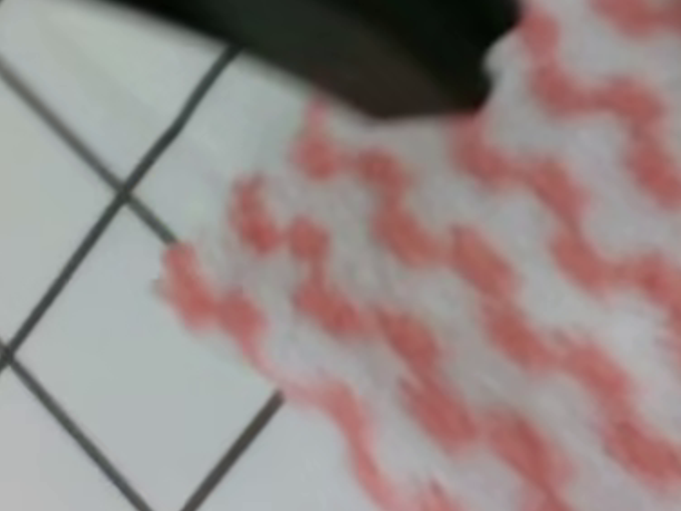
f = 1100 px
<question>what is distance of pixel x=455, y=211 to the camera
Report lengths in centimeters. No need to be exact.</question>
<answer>~17cm.</answer>
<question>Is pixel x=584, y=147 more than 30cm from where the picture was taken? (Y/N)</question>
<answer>N.</answer>
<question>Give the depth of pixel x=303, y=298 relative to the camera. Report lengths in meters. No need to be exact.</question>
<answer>~0.18m.</answer>
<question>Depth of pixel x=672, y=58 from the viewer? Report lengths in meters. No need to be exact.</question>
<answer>~0.16m.</answer>
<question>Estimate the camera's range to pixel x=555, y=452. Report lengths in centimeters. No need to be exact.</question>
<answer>~16cm.</answer>
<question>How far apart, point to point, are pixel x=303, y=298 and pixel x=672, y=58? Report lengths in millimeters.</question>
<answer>~67mm.</answer>
